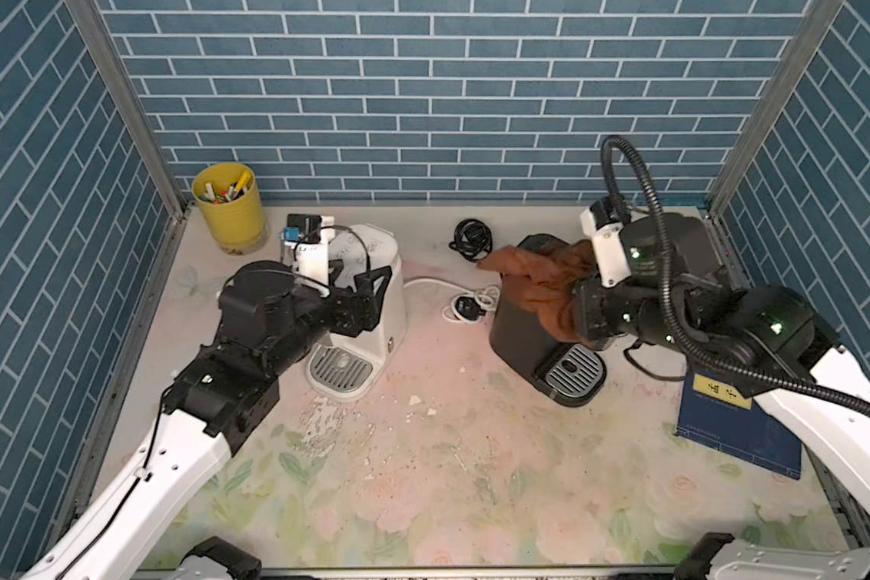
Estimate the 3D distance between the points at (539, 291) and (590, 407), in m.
0.34
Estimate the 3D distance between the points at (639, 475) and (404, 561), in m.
0.38
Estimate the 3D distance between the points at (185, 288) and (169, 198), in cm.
25.0
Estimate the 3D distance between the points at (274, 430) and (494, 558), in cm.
38.7
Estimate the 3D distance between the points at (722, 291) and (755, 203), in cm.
78.5
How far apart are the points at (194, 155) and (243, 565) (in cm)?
80.7
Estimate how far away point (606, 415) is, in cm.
93.3
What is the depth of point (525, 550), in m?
0.80
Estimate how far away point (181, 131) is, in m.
1.12
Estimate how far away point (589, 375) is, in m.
0.96
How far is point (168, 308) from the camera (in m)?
1.06
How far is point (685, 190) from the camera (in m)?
1.25
